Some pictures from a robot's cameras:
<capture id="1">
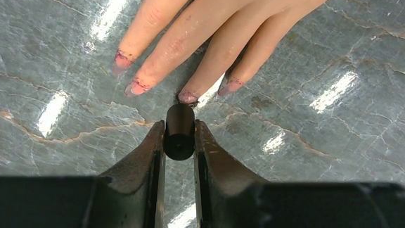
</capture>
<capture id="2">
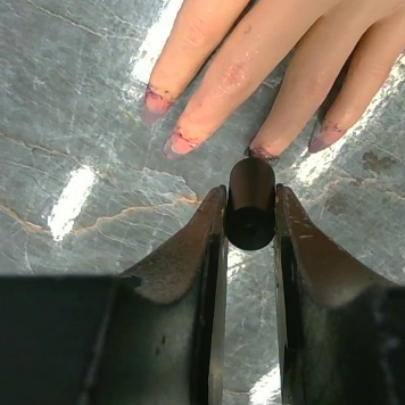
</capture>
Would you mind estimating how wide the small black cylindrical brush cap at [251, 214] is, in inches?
0.6

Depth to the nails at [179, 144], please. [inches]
6.9

